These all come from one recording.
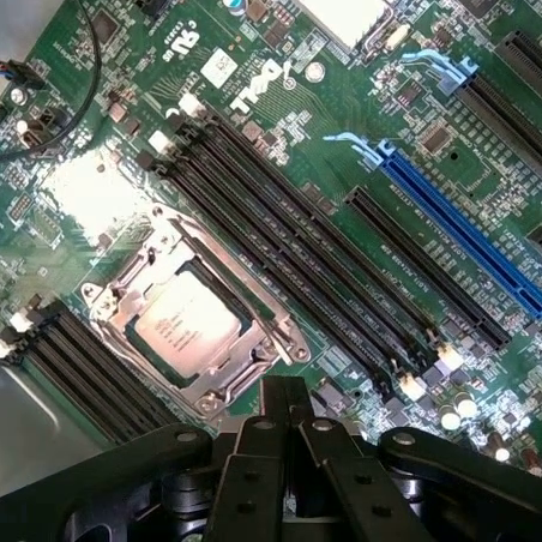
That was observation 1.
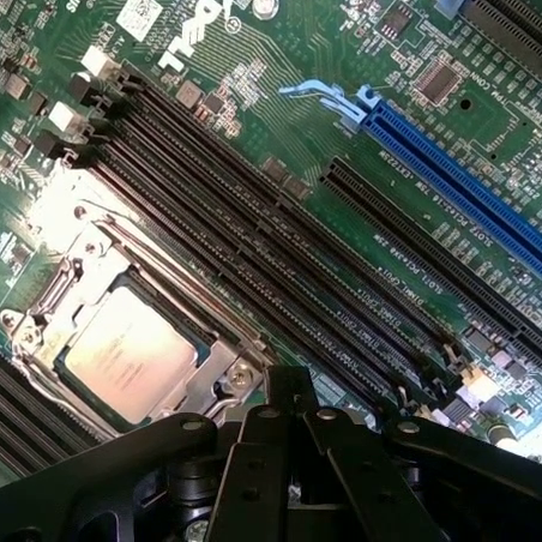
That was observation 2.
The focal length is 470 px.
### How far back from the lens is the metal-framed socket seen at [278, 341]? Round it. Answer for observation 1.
22 cm.

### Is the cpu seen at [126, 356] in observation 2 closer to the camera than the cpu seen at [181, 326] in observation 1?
Yep.

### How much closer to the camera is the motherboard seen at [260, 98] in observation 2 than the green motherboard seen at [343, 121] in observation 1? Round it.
5 cm.

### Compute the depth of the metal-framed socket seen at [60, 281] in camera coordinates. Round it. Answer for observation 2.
17 cm.

